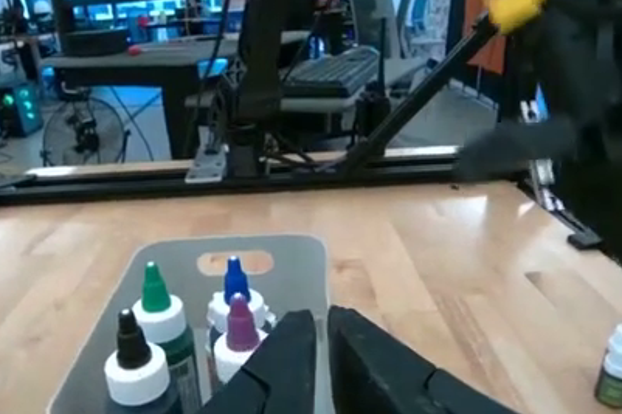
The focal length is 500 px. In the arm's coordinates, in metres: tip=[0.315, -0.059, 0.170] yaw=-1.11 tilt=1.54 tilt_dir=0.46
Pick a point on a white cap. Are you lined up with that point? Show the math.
White cap: at (135, 385)
Where the gripper would land if it went straight down: below the image
Offset right in the image ≈ -0.072 m
Offset up in the image ≈ 0.086 m
Image right, in the arm's axes = (cos(yaw), sin(yaw)) = (cos(-1.11), sin(-1.11)) = (0.445, -0.896)
Image up, in the arm's axes = (-sin(yaw), cos(yaw)) = (0.896, 0.445)
Move = offset right * image right + offset up * image up = -0.072 * (0.445, -0.896) + 0.086 * (0.896, 0.445) = (0.045, 0.103) m
New position = tip + move = (0.315, -0.059) + (0.045, 0.103) = (0.360, 0.044) m
Length of the move = sqrt(0.045^2 + 0.103^2) = 0.112 m
Lined up (within 0.02 m)? 0.112 >= 0.02, so no
